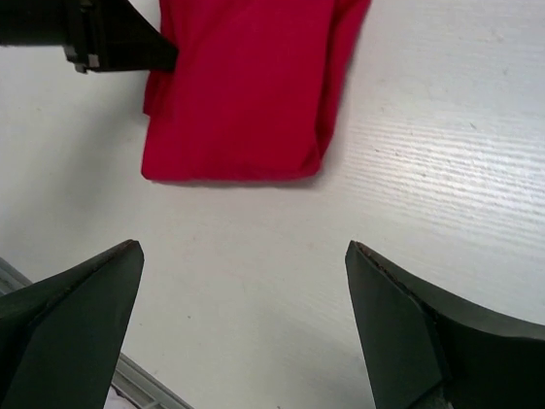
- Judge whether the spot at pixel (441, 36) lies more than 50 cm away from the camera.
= no
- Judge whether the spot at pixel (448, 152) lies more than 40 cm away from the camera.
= no
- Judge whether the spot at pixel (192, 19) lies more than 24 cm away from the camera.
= yes
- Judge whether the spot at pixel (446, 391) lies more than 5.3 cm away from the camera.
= yes
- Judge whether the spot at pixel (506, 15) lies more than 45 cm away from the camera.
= no
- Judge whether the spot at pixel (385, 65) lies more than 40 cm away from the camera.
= no
